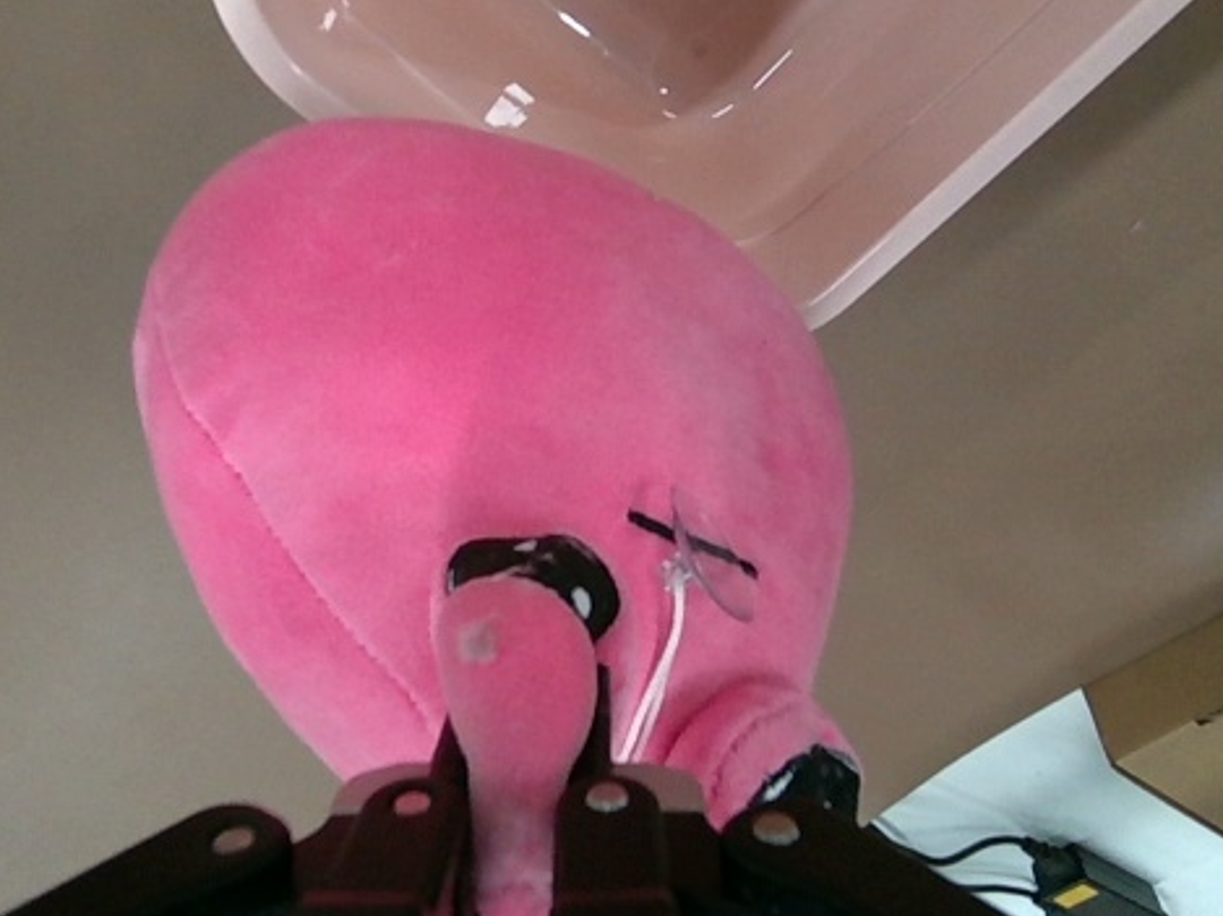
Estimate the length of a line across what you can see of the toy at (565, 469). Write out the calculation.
Physical size ≈ 12.8 cm
Edge pixels: (224, 635), (815, 349)
Apparent size = sqrt((815 - 224)^2 + (635 - 349)^2) = 657 px
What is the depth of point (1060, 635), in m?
0.65
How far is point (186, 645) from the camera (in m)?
0.66
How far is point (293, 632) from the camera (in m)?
0.16
